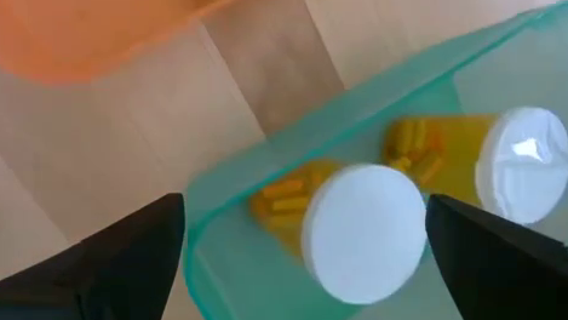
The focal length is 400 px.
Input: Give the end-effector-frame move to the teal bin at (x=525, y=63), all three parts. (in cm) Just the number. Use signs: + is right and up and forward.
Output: 15.6, 2.3, 16.1
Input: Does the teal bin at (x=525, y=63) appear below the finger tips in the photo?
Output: no
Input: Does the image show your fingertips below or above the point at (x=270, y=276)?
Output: above
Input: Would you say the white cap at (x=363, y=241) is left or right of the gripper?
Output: right
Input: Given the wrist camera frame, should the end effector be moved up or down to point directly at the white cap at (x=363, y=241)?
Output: down
